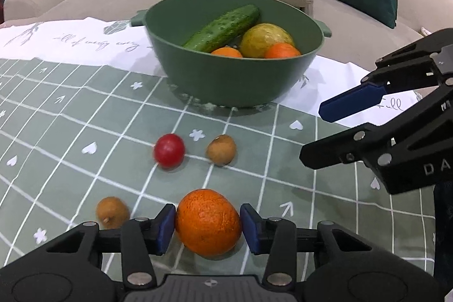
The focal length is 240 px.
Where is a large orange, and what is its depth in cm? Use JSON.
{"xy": [208, 224], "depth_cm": 13.6}
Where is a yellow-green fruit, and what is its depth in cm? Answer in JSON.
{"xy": [259, 38], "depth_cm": 24.9}
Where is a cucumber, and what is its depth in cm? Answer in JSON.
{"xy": [233, 24], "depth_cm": 26.2}
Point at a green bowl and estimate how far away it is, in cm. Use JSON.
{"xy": [225, 81], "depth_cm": 19.2}
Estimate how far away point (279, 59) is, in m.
0.170
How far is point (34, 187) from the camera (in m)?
0.184
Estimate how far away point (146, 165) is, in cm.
20.6
